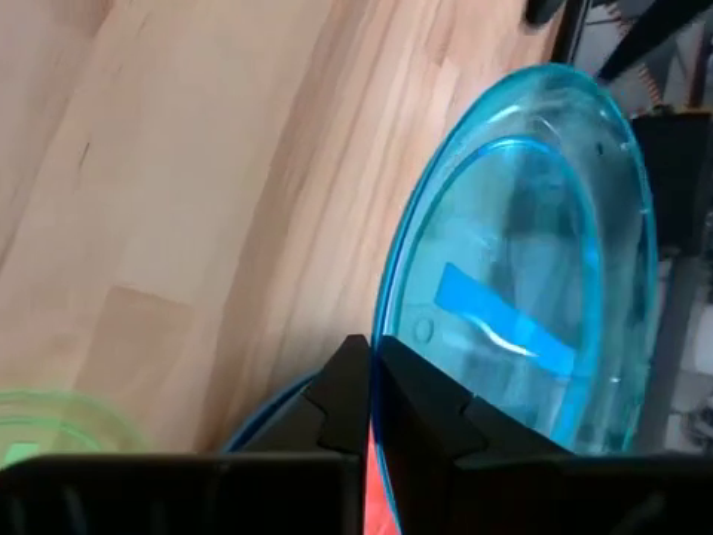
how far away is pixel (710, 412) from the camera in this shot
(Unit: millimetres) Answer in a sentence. Measured from the camera, pixel (710, 412) is 2631 millimetres away.
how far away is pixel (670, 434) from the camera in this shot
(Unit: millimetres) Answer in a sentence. From the viewpoint of this photo, pixel (670, 434) is 2624 millimetres away.
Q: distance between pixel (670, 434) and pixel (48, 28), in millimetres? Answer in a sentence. The direct distance between pixel (670, 434) and pixel (48, 28) works out to 3182 millimetres.
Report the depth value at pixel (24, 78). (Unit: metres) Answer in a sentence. Along the camera's viewing axis, pixel (24, 78) is 0.196 metres out.
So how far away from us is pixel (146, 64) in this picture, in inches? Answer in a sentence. The camera sees pixel (146, 64) at a depth of 9.1 inches.
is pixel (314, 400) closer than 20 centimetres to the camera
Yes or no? yes
